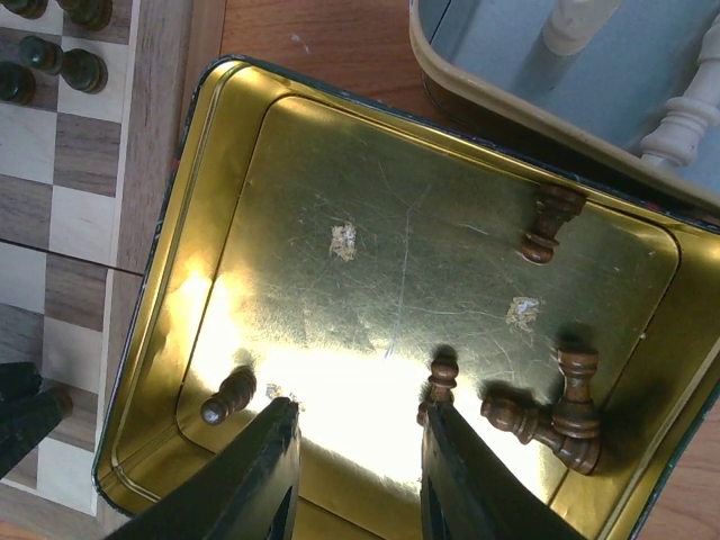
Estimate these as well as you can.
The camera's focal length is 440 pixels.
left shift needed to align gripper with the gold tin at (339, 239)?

Yes

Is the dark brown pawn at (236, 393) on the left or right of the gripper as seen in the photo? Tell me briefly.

Left, I think.

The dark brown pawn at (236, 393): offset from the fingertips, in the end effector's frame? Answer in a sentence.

It's 2.2 inches to the left, 2.5 inches down and 2.9 inches forward in the gripper's frame.

